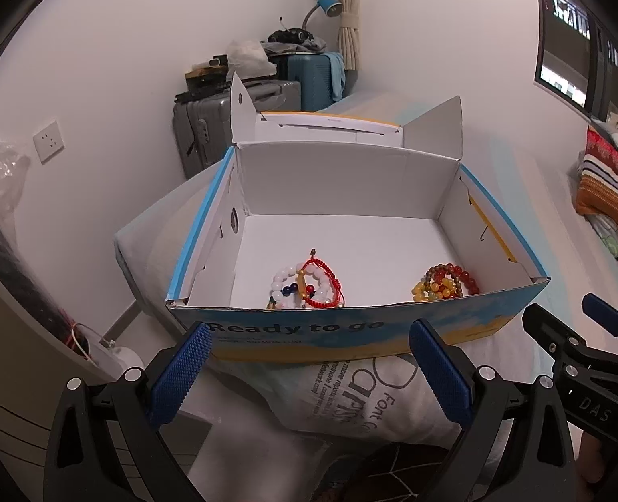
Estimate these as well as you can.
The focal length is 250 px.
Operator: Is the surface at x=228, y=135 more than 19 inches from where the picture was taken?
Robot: Yes.
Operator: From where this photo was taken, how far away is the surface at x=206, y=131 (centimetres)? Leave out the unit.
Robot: 62.8
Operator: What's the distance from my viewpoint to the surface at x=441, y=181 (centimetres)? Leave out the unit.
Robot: 33.6
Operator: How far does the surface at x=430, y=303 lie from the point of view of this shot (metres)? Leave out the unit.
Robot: 0.144
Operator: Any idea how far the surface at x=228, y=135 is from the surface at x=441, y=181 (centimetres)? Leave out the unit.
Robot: 56.4
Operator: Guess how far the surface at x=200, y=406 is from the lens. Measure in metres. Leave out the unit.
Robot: 0.616
